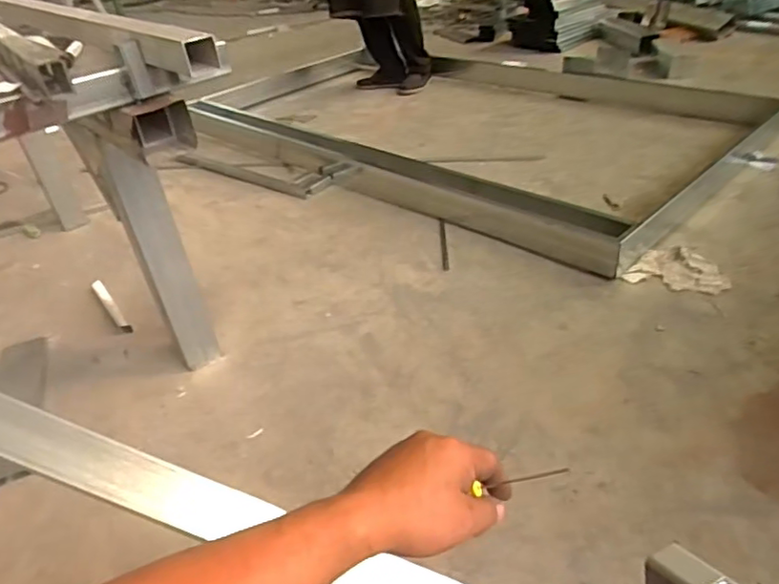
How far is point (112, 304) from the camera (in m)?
1.538
